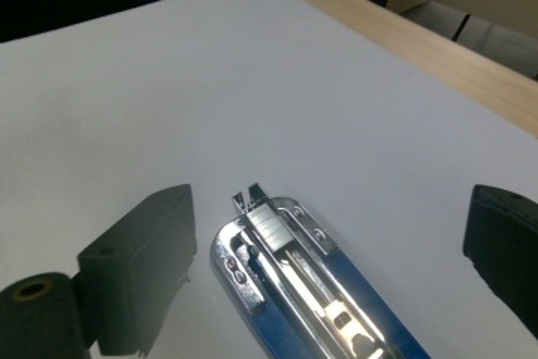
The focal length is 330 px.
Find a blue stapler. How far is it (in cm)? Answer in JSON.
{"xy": [317, 313], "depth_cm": 12.9}
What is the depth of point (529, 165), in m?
0.213
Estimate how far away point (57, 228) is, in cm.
19.2
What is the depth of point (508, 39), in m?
1.620
